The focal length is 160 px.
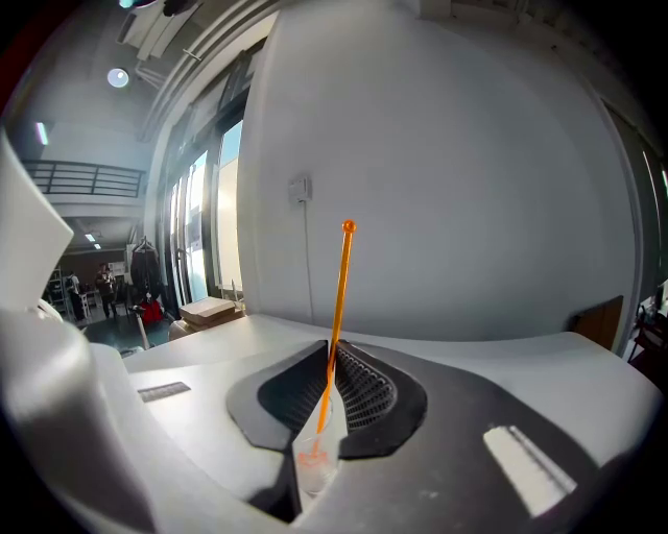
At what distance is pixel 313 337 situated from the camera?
0.45 metres

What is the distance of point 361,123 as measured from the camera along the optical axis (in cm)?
45.5

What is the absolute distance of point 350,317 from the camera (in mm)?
541

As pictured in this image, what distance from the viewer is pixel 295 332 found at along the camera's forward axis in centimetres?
50.0

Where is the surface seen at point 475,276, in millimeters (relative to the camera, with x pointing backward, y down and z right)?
(-377, 35, 419)

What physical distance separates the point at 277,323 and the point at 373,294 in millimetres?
382

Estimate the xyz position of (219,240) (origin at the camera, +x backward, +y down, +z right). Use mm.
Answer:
(-1304, -235, -1087)

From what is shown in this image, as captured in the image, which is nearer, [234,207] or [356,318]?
[356,318]

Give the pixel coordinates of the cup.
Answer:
(311, 460)

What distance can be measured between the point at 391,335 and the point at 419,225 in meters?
0.36

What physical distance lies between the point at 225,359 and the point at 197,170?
2265mm

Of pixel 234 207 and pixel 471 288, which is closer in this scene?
pixel 471 288

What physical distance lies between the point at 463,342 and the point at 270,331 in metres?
0.59

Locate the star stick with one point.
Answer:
[341, 293]

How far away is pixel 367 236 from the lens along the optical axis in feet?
1.62

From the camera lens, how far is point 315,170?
0.54 meters

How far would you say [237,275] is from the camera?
1.22 metres

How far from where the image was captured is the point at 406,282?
18.12 inches
